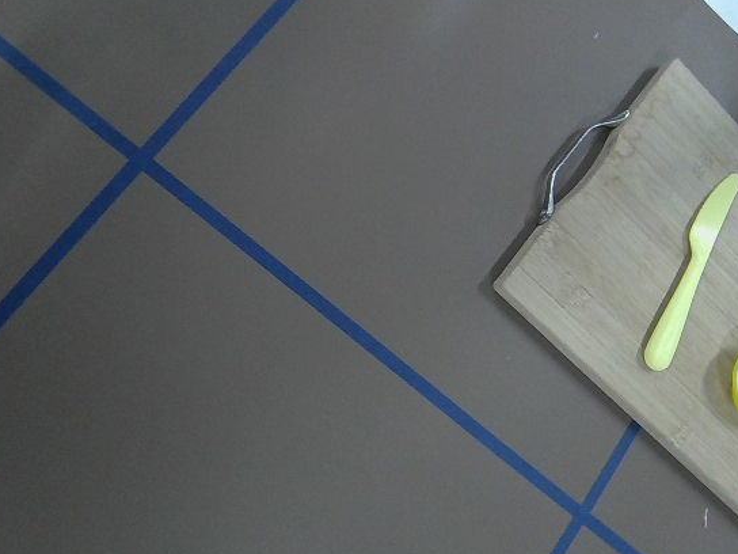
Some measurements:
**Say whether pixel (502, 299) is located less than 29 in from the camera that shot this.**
Yes.

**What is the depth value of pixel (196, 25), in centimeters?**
41.8 cm.

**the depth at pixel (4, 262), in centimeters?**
38.0 cm.

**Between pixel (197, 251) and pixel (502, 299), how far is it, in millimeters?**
216 mm.

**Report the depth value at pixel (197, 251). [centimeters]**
40.8 cm.

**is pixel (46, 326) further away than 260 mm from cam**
Yes.

